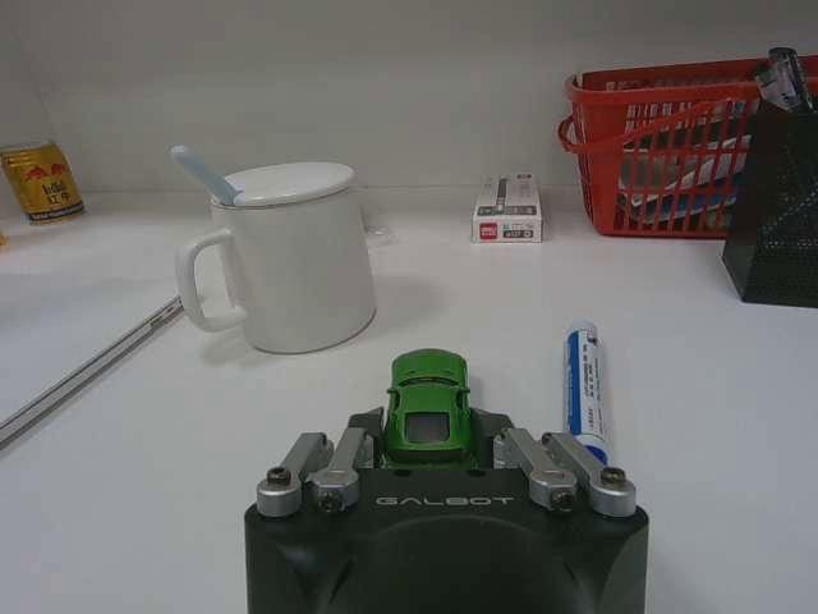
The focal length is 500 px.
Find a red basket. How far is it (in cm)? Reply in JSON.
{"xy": [679, 149], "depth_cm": 35.5}
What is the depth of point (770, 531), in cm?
17.4
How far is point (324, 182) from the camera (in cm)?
27.6
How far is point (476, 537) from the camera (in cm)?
10.1
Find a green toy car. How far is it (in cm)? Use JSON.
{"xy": [428, 406], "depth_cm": 18.7}
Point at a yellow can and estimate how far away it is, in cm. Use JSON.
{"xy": [40, 181], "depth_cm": 58.0}
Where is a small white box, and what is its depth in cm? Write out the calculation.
Position in the image: (509, 212)
Endpoints: (472, 209), (541, 207)
Size in the image = √((541 - 472)² + (209 - 207)²) = 69 px
Physical size ≈ 5.9 cm
Distance from the camera = focal length · physical size / size in the image = 500 · 5.9 / 69 = 42.8 cm
